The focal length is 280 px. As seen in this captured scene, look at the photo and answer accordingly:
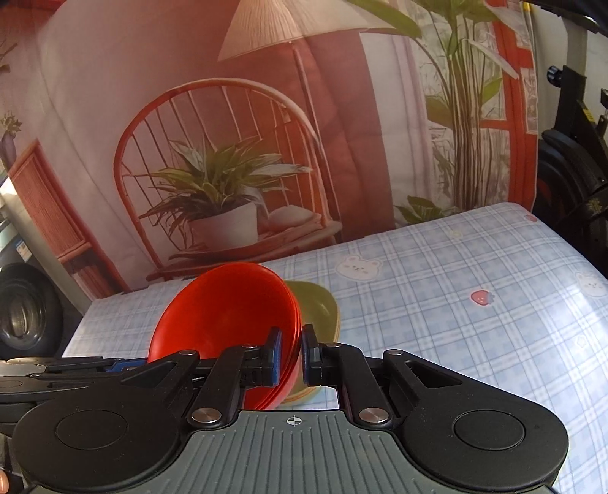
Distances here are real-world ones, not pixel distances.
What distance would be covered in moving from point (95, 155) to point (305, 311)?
19.94 inches

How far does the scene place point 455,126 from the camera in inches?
16.70

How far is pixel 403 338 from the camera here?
29.0 cm

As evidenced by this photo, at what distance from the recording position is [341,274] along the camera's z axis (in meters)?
0.403

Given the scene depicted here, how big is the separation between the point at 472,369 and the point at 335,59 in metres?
0.469

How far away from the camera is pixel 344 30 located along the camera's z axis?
0.330 meters

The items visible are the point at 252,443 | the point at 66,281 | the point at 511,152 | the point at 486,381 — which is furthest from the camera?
the point at 66,281

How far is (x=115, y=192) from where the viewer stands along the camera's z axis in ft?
1.628

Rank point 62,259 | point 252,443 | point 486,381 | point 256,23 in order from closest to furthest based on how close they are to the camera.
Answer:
point 252,443
point 486,381
point 256,23
point 62,259

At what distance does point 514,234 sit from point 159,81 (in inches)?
24.69

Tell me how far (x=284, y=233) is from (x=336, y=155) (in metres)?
0.190

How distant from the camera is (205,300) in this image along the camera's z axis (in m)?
0.197

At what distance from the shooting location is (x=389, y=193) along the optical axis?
530 millimetres

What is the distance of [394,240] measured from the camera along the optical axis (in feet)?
1.393

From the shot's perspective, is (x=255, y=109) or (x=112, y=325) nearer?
(x=255, y=109)

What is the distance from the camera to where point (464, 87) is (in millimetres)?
369

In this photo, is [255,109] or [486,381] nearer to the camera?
[486,381]

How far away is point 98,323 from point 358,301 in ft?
1.694

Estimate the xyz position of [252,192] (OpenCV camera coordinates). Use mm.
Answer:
(-74, -137, 518)

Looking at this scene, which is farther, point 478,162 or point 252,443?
point 478,162

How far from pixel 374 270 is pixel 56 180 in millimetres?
679

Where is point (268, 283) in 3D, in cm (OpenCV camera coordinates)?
(-1.5, 1.1, 17.6)

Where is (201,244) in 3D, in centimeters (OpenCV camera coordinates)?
(-19.4, -4.5, 58.8)
